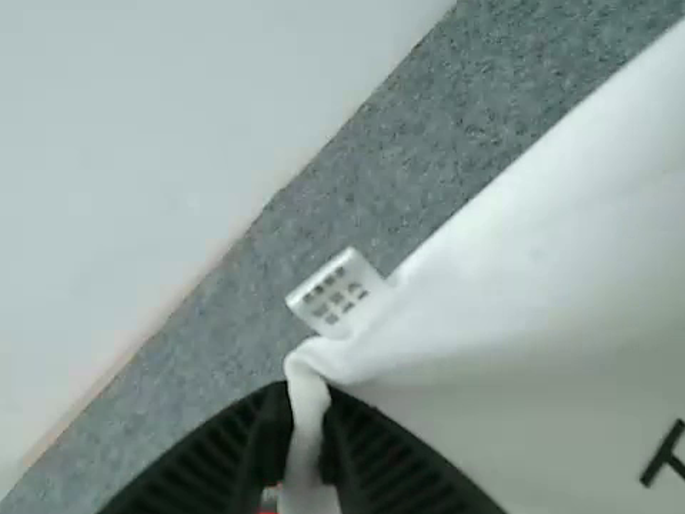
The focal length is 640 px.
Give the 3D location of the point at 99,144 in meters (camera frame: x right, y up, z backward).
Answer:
(-0.139, 0.064, -0.371)

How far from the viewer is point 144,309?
476mm

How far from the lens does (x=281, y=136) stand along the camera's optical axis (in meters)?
0.416

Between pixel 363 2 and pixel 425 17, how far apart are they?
0.141 ft

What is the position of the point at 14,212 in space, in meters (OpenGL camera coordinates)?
(-0.192, 0.026, -0.381)

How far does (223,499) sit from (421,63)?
0.346 metres

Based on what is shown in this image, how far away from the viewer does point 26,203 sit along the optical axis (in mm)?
379

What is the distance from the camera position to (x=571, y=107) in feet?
1.029

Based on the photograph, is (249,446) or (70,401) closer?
(249,446)

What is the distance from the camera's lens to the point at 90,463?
48.8 cm

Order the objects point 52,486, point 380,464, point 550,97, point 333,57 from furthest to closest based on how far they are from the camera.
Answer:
point 52,486 → point 333,57 → point 550,97 → point 380,464

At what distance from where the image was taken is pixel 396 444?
0.102 meters

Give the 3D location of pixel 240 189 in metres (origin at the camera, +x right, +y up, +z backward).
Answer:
(-0.068, 0.045, -0.433)

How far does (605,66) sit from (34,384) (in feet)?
1.454

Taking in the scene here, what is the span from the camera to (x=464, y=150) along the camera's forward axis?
348mm

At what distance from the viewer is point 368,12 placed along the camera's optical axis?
379 mm

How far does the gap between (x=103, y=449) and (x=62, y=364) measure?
71 millimetres

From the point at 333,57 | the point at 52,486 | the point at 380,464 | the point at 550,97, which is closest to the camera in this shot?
the point at 380,464

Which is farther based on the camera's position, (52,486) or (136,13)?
(52,486)

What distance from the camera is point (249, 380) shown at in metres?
0.399

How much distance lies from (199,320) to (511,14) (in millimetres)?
280

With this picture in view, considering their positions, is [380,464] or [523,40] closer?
[380,464]

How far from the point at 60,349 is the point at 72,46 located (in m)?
0.238
